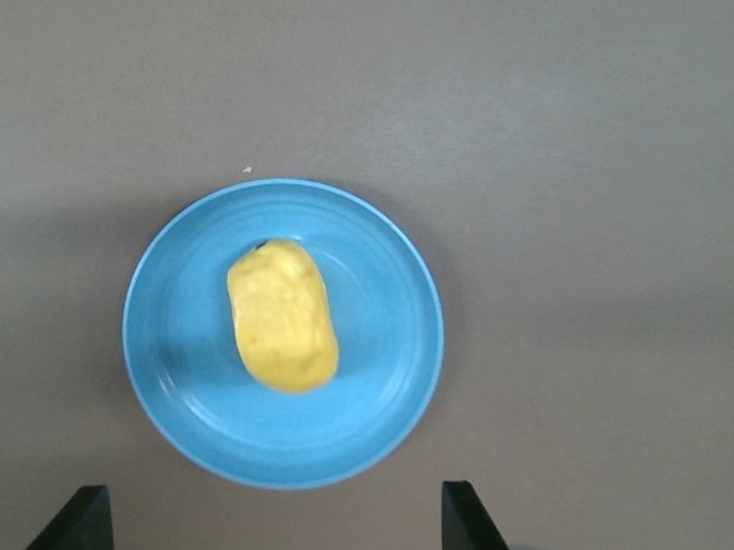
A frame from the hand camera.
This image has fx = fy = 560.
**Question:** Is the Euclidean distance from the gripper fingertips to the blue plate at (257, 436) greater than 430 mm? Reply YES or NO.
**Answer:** NO

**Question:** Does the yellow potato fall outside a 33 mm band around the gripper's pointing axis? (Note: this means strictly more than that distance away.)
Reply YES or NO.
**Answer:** NO

